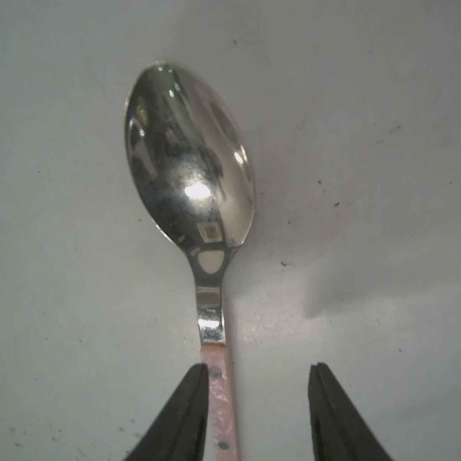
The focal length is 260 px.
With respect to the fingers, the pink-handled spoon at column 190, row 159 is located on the left.
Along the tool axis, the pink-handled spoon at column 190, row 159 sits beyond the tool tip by 1.8 centimeters.
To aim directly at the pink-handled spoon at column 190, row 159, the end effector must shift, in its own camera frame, up.
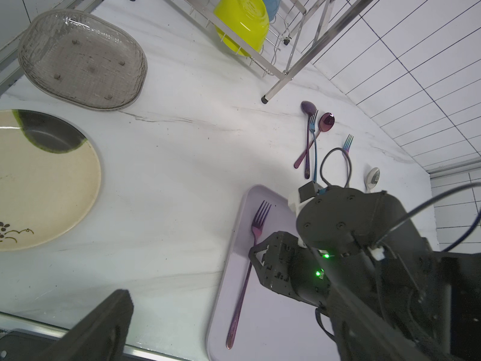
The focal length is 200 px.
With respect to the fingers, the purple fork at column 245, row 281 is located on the right.
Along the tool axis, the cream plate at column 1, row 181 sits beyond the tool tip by 13.6 centimeters.
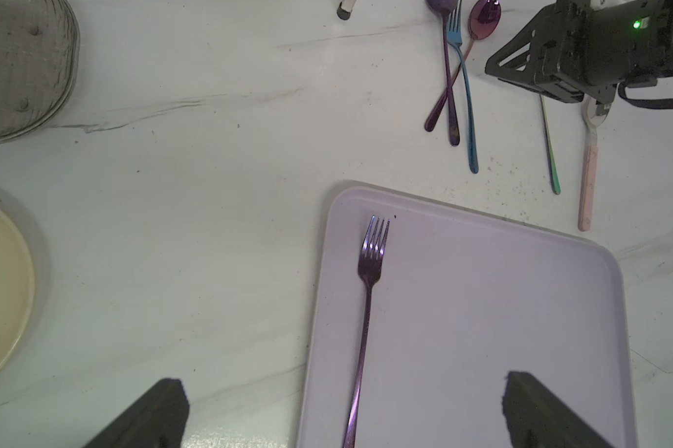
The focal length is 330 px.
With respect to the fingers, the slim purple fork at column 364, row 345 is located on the right.
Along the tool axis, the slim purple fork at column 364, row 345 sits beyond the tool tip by 14.8 centimeters.
